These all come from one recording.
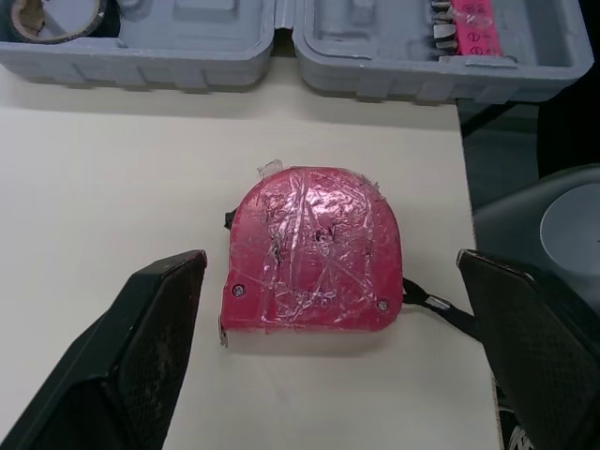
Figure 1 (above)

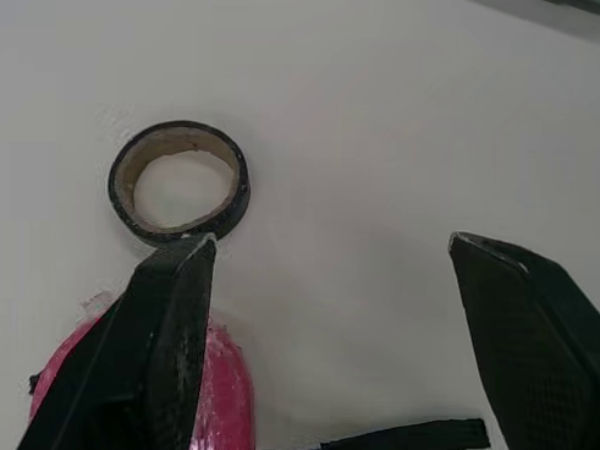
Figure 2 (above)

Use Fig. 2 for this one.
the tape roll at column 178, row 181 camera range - 16 centimetres.
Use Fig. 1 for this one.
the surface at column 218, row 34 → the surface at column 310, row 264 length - 11 centimetres.
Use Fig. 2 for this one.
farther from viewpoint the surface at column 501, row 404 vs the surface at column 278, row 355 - The surface at column 278, row 355.
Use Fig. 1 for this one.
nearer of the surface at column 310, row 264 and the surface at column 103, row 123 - The surface at column 310, row 264.
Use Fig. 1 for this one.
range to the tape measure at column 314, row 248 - 12 centimetres.
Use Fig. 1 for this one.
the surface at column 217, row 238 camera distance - 14 centimetres.
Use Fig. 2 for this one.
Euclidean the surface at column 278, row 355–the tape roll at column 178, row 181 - 6 centimetres.
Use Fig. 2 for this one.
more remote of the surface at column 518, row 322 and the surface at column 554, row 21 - The surface at column 554, row 21.
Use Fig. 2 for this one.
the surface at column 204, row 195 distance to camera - 15 centimetres.
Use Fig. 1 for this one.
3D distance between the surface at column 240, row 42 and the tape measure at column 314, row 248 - 10 centimetres.
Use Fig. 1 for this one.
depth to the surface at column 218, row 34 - 16 centimetres.
